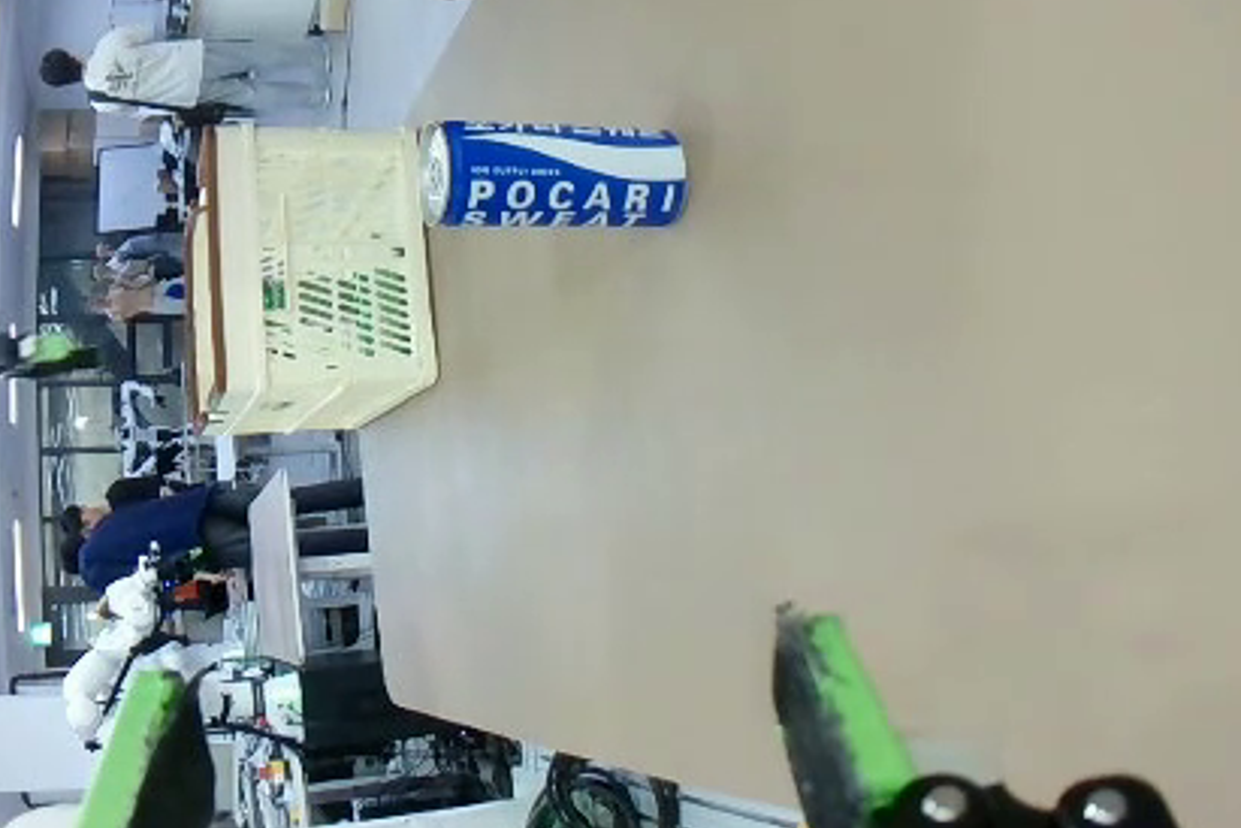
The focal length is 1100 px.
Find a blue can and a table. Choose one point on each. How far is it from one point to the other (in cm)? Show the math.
Blue can: pixel (557, 179), depth ≈ 51.4 cm
Table: pixel (985, 276), depth ≈ 37.1 cm
Offset across the image ≈ 16.0 cm
Depth offset = 51.4 - 37.1 = 14.3 cm
Total distance = √(offset across the image² + depth offset²) = √(16.0² + 14.3²) = 21.5 cm
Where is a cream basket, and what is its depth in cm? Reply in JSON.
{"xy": [315, 294], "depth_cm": 94.8}
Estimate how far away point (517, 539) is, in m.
0.815
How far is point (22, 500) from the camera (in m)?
5.450
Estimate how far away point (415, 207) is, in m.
0.996
